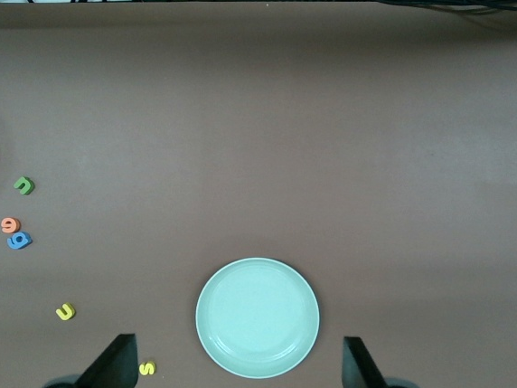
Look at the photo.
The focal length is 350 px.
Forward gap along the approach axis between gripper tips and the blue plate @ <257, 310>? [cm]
40.0
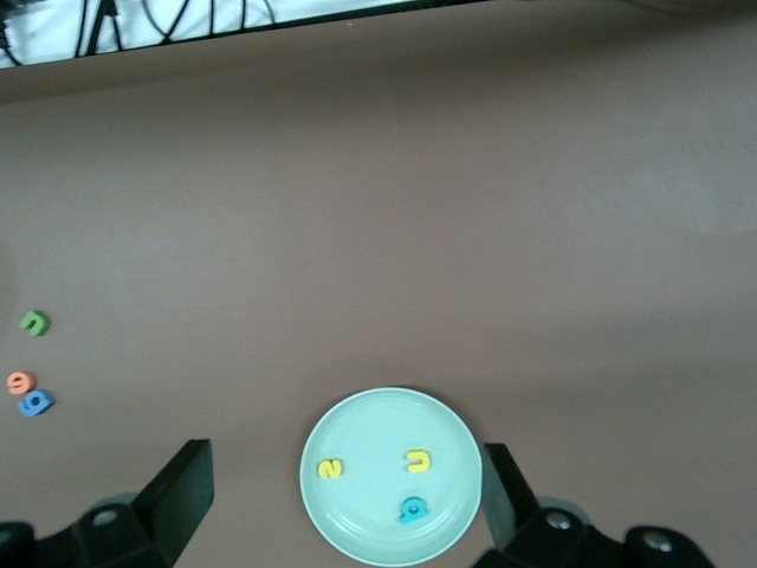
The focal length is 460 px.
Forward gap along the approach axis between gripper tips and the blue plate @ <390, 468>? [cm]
33.0
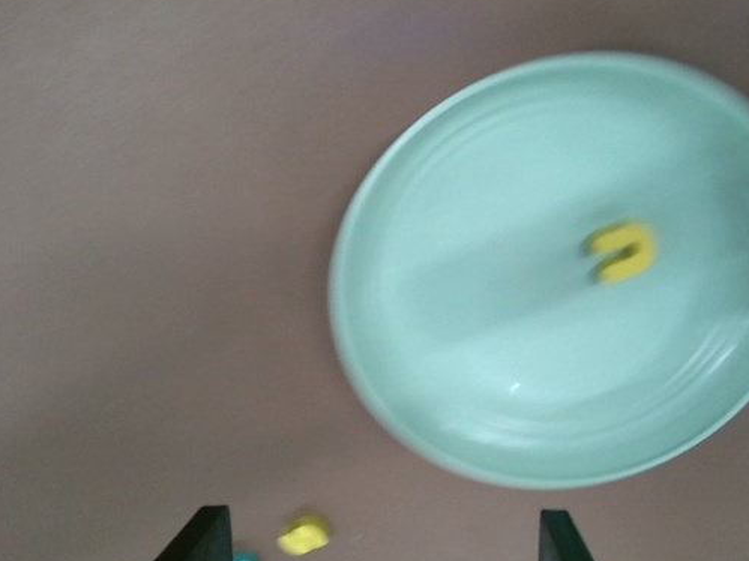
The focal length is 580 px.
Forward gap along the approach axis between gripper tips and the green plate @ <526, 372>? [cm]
12.2
